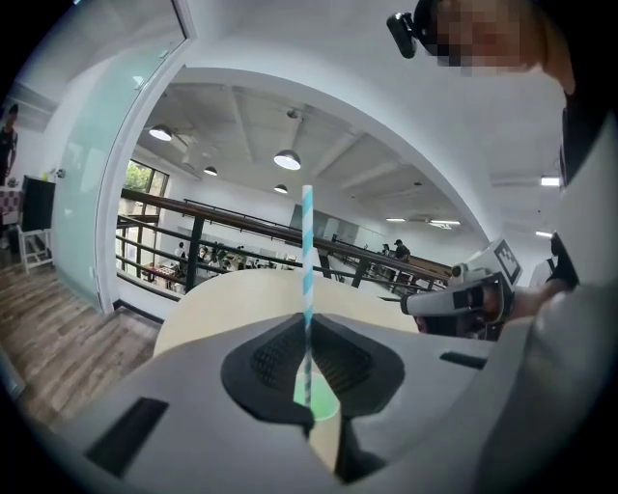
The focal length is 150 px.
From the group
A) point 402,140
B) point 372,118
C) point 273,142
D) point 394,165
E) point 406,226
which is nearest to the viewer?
point 372,118

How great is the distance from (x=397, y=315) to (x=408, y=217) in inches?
282.98

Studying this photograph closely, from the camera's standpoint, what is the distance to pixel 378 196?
567.3 centimetres

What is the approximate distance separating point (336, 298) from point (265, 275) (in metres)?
0.360

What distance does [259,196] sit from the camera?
586.8 cm

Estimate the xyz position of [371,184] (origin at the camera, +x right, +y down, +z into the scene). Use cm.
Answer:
(233.3, -222.8, 496.7)

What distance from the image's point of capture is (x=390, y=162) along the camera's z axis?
342.0 cm

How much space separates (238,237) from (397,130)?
632.5cm

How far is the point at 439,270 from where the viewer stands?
16.764 feet

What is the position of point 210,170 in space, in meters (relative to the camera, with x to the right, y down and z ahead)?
(-3.377, -2.563, 4.153)

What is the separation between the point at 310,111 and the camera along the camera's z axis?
7.251 ft

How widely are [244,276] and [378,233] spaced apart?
8195 mm

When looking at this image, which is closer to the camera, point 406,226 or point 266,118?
point 266,118

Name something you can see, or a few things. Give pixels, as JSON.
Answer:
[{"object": "upright straw", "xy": [307, 251]}]

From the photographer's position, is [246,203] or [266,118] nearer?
[266,118]

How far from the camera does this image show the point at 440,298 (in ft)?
0.342

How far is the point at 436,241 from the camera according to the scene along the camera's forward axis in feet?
17.762

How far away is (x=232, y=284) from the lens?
1.590ft
